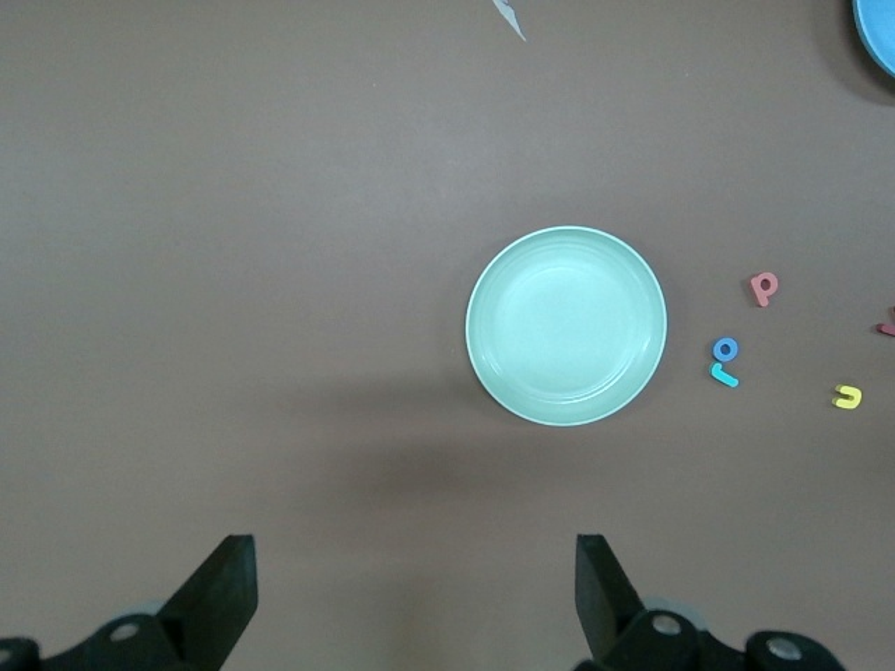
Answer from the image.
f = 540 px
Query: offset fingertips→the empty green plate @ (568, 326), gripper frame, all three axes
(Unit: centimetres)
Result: right by 12.8, up by 4.4, forward by 39.2
